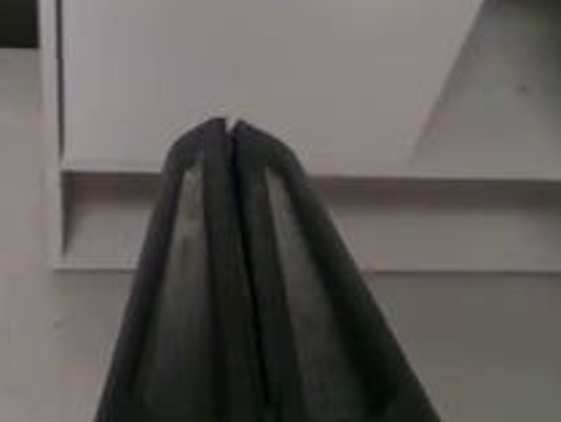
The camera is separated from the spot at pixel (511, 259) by 851mm.
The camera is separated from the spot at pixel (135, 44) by 552mm.
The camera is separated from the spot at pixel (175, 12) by 539mm.
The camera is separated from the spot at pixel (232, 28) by 557mm.
